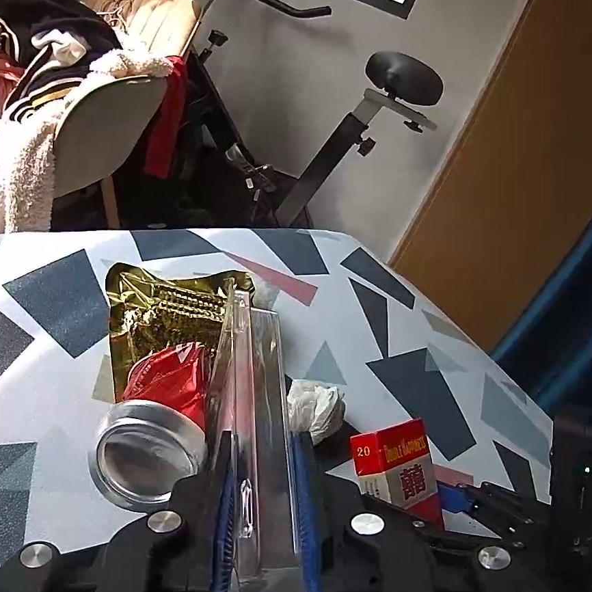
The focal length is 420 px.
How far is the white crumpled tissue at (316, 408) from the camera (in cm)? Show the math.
Real size ≈ 5.1 cm
Edge pixels: (316, 381), (316, 444)
Size in the image = 444 - 381 = 63 px
Distance from the camera = focal length × real size / size in the image = 420 × 5.1 / 63 = 34.0 cm
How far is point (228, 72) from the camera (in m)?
1.247
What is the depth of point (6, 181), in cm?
60.0
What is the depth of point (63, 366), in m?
0.317
